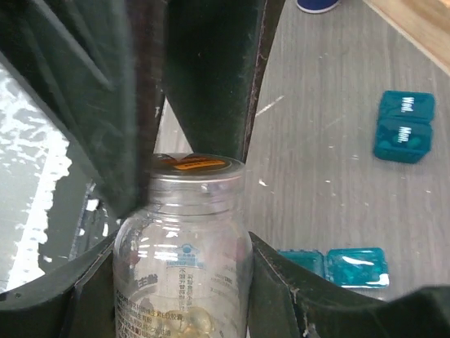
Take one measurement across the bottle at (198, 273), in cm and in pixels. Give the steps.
Physical size ≈ 4.6 cm
Edges: (114, 273), (252, 273)
Size in pixels = 252 − 114 = 138 px
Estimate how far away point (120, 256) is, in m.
0.106
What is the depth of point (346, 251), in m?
0.240
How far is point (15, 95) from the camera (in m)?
0.416
